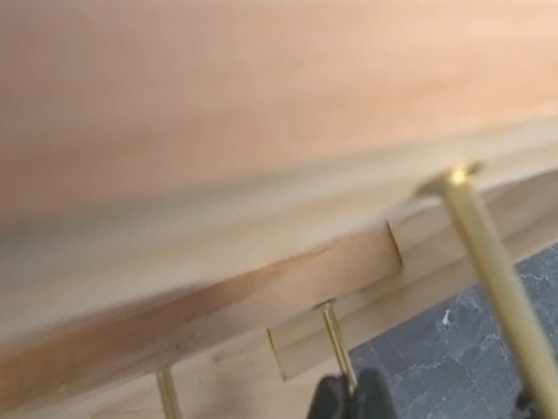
Guess how far the spot at pixel (475, 123) is from the lens. In mm, please.
Around 39 millimetres

Guess how far the spot at pixel (13, 364) is from the lens. In mm, please.
Around 107 millimetres

Guess how far the spot at pixel (133, 339) is from the lens. In mm, please.
Around 116 millimetres

Guess how far the spot at pixel (283, 395) is from the lens. In mm, please.
Around 210 millimetres

Guess how far the spot at pixel (241, 302) is from the lens. In mm, please.
Around 127 millimetres

